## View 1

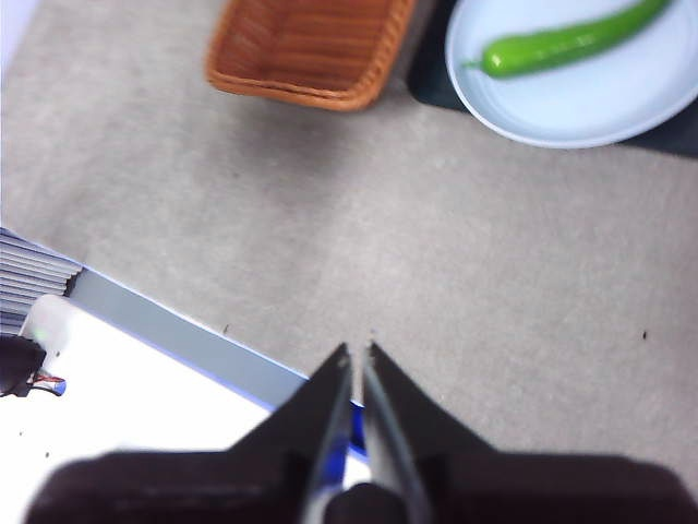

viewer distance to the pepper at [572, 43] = 36.9 centimetres
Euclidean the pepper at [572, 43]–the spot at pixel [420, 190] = 15.8 centimetres
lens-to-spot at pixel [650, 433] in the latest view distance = 32.2 centimetres
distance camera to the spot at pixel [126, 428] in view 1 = 51.2 centimetres
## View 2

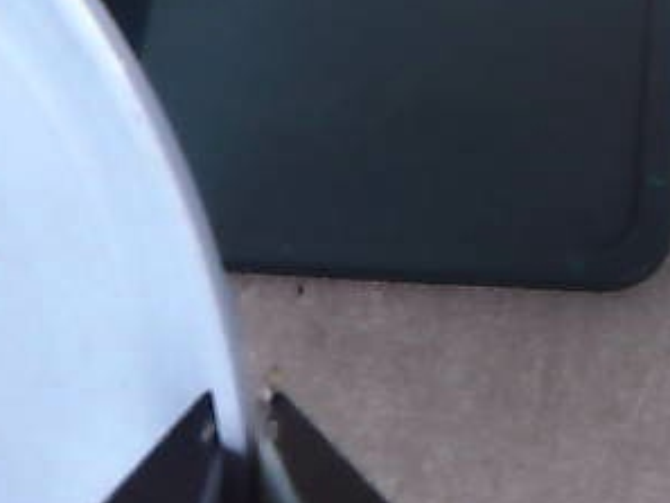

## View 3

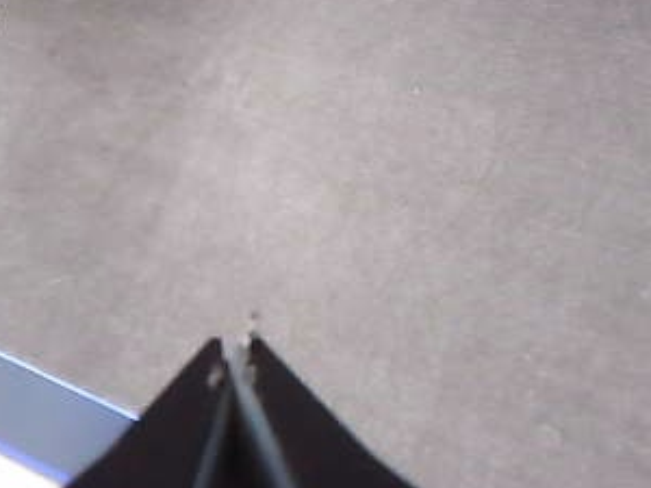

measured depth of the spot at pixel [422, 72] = 41.9 centimetres
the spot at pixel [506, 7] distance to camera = 41.3 centimetres
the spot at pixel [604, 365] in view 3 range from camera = 37.7 centimetres
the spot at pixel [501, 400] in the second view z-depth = 36.5 centimetres
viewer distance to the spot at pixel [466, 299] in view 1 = 39.0 centimetres
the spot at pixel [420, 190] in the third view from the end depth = 42.8 centimetres
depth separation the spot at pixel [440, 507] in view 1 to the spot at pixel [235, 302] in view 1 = 41.6 centimetres
